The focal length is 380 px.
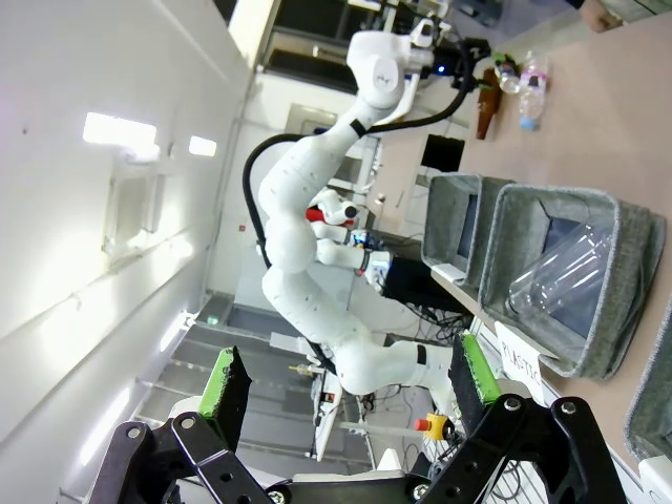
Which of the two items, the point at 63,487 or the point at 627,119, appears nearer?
the point at 627,119

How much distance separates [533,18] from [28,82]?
122.58 inches

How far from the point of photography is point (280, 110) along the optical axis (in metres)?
5.317

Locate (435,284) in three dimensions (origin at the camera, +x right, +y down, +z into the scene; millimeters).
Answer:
(512, 129, 1944)

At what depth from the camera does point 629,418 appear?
0.884ft

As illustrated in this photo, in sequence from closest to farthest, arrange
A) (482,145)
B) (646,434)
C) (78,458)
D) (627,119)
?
1. (646,434)
2. (627,119)
3. (482,145)
4. (78,458)

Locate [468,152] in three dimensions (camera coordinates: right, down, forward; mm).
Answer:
(369, -297, 1000)

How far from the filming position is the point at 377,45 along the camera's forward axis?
2.414 ft

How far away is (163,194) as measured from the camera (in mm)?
3205

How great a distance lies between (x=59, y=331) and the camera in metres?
1.917

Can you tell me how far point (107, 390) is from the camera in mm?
2681

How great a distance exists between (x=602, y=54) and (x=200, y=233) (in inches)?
190.01

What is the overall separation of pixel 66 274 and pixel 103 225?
493 millimetres

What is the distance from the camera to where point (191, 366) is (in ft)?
13.084

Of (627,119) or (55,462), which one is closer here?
(627,119)

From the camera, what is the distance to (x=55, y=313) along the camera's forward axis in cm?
185.7

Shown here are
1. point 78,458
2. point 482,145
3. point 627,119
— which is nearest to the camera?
point 627,119

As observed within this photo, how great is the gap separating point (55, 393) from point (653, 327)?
2.822 metres

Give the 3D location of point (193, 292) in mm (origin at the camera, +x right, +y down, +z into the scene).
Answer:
(-1957, 456, 5001)

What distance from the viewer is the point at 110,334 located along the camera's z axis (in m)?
2.699

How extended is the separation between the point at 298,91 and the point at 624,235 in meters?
5.619

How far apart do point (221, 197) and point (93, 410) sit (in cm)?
360.2

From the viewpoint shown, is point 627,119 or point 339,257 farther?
point 339,257
